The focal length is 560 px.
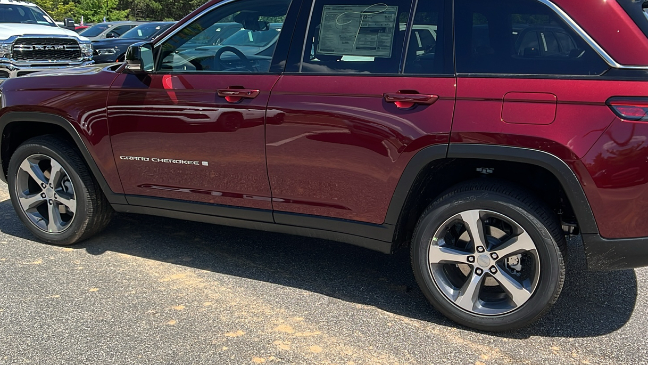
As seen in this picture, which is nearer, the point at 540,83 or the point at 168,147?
the point at 540,83

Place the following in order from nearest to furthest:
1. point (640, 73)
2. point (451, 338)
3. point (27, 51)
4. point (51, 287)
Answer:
point (640, 73) < point (451, 338) < point (51, 287) < point (27, 51)

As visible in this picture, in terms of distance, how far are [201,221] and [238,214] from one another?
32 centimetres

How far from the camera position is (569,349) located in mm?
2838

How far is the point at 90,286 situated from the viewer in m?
3.60

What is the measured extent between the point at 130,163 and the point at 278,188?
3.71ft

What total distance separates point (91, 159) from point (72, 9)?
117 ft

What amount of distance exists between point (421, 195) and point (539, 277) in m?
0.76

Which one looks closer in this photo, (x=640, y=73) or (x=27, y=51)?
(x=640, y=73)

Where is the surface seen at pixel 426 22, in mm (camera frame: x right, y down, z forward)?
(560, -872, 3001)

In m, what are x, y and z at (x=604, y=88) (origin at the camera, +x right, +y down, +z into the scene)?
(1.32, -0.44, 2.55)

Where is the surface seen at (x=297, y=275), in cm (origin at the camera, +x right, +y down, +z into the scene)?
(-17, 62, 373)

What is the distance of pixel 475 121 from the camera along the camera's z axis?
277 centimetres

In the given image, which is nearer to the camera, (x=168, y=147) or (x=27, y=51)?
(x=168, y=147)

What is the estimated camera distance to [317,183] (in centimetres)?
325

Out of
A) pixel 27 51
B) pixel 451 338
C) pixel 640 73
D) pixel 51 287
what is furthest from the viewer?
pixel 27 51

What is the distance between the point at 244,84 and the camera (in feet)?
11.0

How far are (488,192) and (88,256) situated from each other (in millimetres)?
2856

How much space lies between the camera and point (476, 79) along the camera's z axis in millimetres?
2812

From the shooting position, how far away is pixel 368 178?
309 centimetres

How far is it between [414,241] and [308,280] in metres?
0.88

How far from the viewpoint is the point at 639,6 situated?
2714 millimetres

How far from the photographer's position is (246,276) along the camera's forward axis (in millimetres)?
3748
